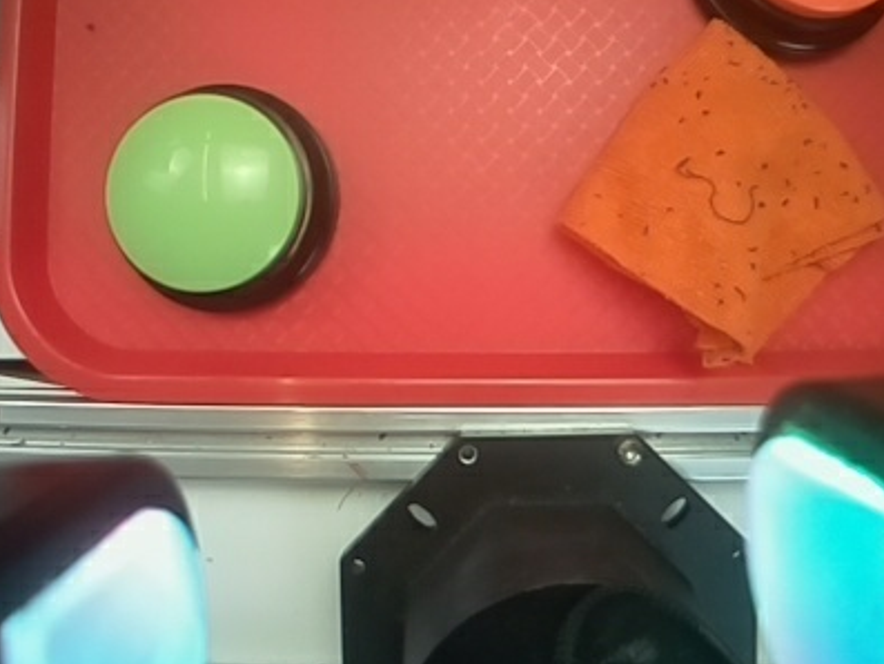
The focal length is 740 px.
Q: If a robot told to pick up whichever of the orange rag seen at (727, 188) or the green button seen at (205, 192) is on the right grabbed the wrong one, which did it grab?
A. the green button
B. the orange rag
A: A
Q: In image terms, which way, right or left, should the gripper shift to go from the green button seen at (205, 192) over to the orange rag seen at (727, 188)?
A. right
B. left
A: A
